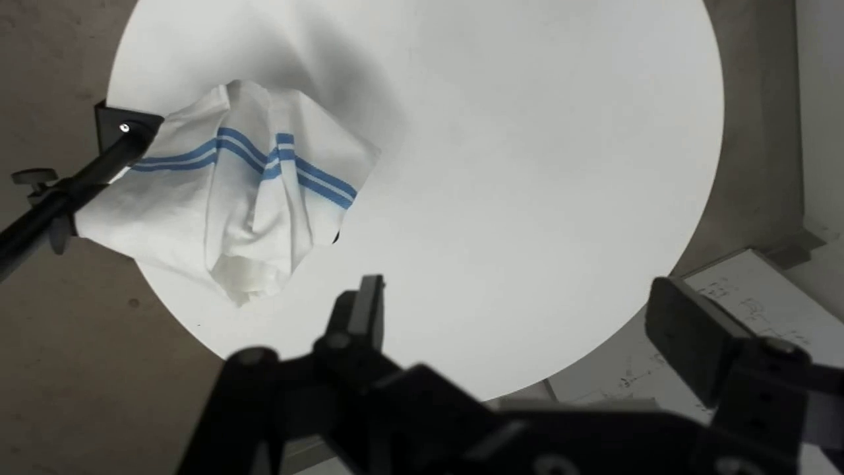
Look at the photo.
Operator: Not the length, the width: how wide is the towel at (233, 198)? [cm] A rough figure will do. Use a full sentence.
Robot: The towel at (233, 198) is roughly 20 cm across.
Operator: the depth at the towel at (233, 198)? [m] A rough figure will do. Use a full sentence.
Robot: The range from the camera to the towel at (233, 198) is 0.43 m.
